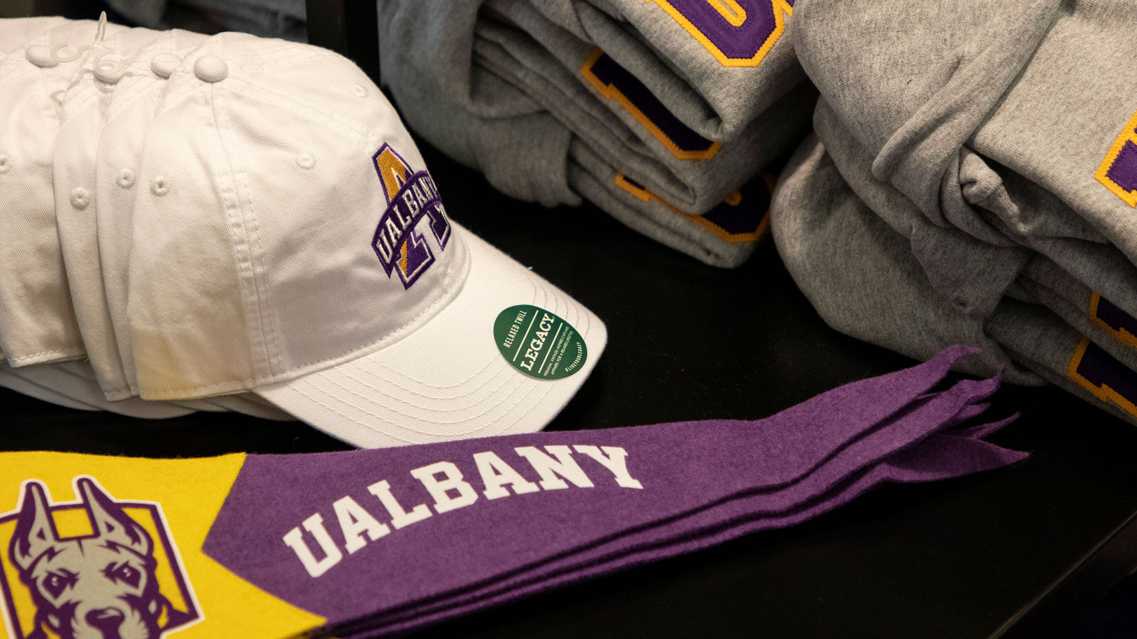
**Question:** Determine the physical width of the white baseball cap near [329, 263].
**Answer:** 5.7in.

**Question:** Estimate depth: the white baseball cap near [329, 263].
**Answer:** 29.7in.

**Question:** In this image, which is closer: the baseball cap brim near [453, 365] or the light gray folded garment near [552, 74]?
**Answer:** The baseball cap brim.

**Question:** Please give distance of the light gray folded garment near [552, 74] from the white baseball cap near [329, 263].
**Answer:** 8.4in.

